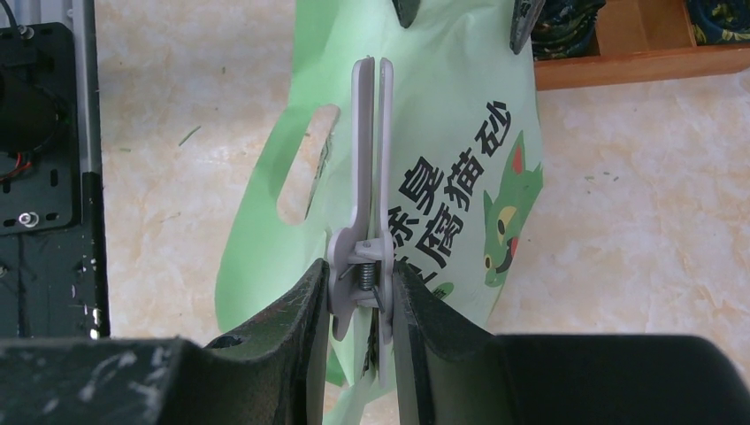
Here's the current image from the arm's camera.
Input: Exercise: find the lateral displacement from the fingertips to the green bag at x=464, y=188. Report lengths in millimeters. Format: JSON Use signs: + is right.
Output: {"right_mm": 49}
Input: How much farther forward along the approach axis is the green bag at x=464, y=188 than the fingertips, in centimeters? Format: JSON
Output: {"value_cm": 5.5}
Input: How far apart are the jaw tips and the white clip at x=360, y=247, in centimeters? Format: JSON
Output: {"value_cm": 1.7}
